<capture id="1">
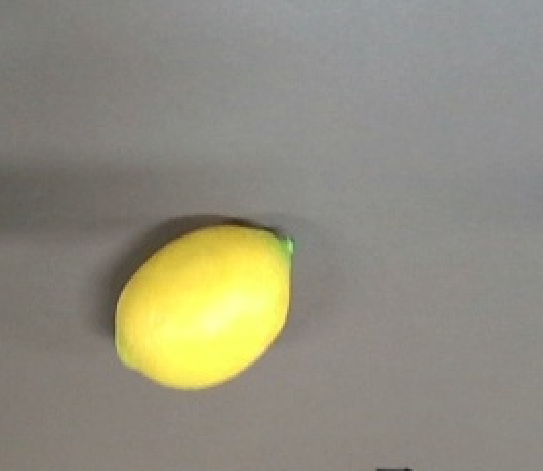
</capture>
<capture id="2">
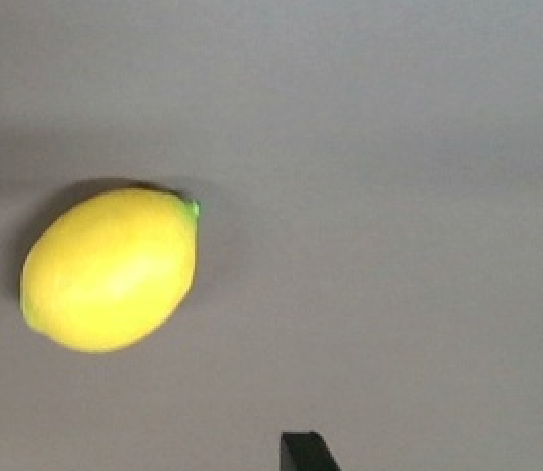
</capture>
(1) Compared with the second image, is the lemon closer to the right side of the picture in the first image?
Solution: yes
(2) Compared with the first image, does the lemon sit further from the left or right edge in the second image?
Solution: right
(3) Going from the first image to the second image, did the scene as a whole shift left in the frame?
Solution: yes
